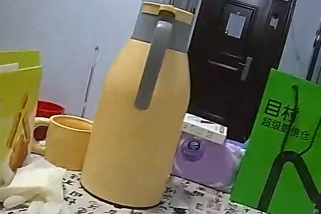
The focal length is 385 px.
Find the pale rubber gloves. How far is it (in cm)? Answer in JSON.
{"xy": [38, 194], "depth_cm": 53.0}
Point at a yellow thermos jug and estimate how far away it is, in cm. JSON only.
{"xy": [139, 126], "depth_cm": 58.0}
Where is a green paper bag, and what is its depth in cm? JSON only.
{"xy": [292, 151], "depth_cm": 72.7}
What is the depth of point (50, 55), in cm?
318.0
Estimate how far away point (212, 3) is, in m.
4.867
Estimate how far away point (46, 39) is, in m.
3.151
